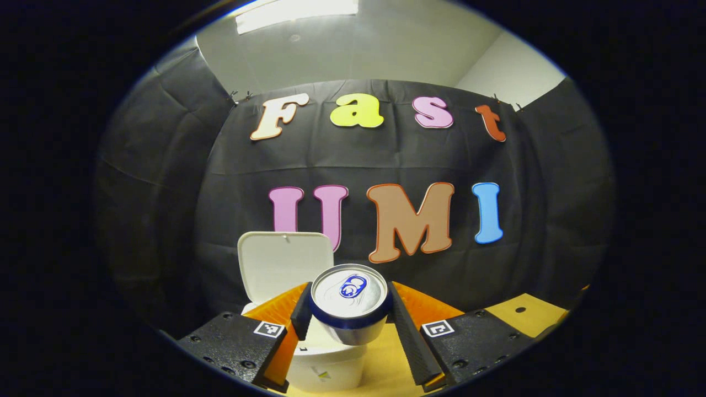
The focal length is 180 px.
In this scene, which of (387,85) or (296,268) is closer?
(296,268)

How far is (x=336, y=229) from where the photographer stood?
0.585 metres

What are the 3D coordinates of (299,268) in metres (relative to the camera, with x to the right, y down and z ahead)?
(-0.103, 0.150, 0.303)

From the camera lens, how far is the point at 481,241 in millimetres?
522

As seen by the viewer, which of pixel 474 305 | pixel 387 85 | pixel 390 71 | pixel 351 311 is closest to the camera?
pixel 351 311

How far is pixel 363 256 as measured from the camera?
0.568 metres

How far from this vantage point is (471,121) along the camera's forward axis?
58.5 centimetres

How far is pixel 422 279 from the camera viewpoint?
54.6cm

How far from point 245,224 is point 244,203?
3.92 inches

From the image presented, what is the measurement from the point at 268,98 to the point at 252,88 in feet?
2.079

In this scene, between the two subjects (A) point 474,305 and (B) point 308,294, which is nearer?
(B) point 308,294

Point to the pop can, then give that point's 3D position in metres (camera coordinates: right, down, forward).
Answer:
[349,300], at (-0.002, 0.079, 0.103)

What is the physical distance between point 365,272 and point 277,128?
0.789 m

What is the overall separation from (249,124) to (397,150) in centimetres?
74.2

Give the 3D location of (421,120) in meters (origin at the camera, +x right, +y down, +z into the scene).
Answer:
(0.291, -0.386, 0.630)

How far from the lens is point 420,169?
1.936 feet

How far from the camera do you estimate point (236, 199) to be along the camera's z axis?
0.629 meters

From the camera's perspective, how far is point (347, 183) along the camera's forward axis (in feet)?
1.970
